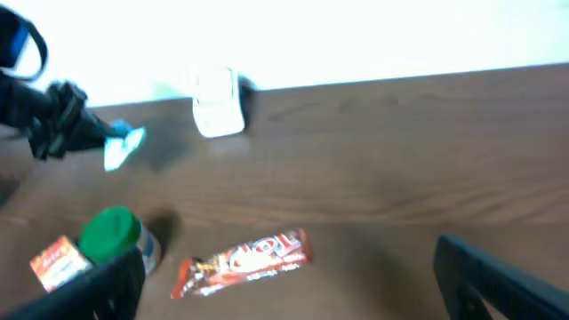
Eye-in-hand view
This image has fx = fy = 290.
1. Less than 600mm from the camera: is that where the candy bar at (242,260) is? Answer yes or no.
yes
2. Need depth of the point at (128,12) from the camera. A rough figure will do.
567mm
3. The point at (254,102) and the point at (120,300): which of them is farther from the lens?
the point at (254,102)
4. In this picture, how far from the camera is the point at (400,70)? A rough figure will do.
578mm
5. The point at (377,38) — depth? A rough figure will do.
536mm
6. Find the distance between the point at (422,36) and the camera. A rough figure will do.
526mm
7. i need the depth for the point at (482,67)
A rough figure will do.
555mm
